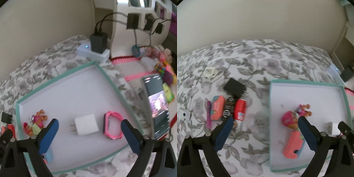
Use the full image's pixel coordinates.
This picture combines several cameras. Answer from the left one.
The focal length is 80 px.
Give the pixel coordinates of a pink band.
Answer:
(112, 125)

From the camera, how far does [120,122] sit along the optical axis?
17.0 centimetres

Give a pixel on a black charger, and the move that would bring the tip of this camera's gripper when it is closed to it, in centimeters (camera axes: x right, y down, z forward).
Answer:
[98,42], offset (2.7, -18.3, 9.2)

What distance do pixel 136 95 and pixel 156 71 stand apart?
0.160 m

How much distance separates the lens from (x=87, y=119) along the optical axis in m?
0.159

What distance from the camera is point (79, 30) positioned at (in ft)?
1.345

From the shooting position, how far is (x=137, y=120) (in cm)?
14.5

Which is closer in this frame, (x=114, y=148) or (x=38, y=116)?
(x=114, y=148)

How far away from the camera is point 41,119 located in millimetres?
169

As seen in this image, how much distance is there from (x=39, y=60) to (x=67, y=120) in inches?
12.01

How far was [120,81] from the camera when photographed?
0.230 meters

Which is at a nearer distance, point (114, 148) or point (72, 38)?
point (114, 148)

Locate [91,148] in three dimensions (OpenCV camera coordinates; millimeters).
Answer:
(6, 129, 150)

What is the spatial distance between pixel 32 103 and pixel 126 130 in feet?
0.857

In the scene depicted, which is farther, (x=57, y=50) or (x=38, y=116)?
(x=57, y=50)

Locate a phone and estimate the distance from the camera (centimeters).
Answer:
(155,106), 14.2 centimeters

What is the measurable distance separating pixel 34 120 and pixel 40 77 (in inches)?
6.35

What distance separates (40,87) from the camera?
217mm

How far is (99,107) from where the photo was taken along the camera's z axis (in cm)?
19.5

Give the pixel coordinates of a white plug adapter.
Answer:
(86, 125)

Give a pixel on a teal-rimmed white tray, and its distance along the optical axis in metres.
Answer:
[55,78], 0.224 metres

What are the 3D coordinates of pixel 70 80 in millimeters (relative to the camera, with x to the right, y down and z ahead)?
(-51, -23, 242)
